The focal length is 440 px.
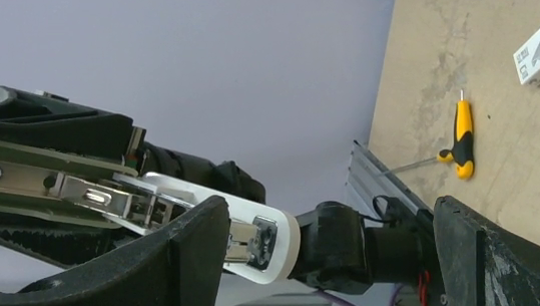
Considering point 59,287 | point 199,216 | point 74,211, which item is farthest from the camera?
point 74,211

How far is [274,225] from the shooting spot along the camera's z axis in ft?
0.57

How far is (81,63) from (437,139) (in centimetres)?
49.9

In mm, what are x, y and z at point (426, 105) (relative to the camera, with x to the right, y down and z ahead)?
(190, -58, 508)

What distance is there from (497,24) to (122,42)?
0.50 m

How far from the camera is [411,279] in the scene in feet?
1.51

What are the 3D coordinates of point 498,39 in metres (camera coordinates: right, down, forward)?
(0.211, -0.106, 0.378)

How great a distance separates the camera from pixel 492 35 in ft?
1.27

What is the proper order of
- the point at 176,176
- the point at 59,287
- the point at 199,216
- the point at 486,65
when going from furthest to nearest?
the point at 486,65, the point at 176,176, the point at 199,216, the point at 59,287

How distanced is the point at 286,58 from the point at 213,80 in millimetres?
115

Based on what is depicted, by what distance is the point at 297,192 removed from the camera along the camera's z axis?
29.69 inches

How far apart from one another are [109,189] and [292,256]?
81 millimetres

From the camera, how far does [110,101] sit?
678 millimetres

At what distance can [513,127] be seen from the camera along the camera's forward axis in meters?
0.35

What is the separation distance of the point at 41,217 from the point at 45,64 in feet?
1.73

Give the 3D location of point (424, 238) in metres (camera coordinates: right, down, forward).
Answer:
(0.170, 0.094, 0.461)

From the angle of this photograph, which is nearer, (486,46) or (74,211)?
(74,211)

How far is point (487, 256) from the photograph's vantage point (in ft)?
0.30

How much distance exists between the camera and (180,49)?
66.6 centimetres

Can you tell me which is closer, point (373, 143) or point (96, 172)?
point (96, 172)

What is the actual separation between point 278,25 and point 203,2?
11.1cm

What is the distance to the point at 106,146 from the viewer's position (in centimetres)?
22.3

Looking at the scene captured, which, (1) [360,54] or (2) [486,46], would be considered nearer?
(2) [486,46]
